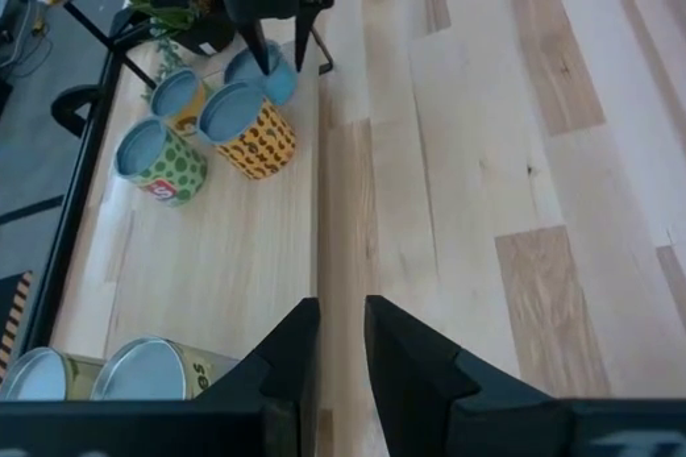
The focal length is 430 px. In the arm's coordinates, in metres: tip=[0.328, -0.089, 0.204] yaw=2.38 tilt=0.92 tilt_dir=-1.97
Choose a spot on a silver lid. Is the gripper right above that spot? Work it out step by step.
Silver lid: at (141, 376)
Where the gripper would land: (455, 410)
Error right in the image ~ -0.145 m
Error up in the image ~ 0.010 m
Image right, in the arm's axes = (cos(yaw), sin(yaw)) = (cos(2.38), sin(2.38)) = (-0.724, 0.690)
Image up, in the arm's axes = (-sin(yaw), cos(yaw)) = (-0.690, -0.724)
Move = error right * image right + error up * image up = -0.145 * (-0.724, 0.690) + 0.010 * (-0.690, -0.724) = (0.098, -0.107) m
Goal = tip + move = (0.328, -0.089) + (0.098, -0.107) = (0.426, -0.196) m
Length of the move = sqrt(0.098**2 + (-0.107)**2) = 0.145 m
Lined up (within 0.02 m)? 0.145 >= 0.02, so no
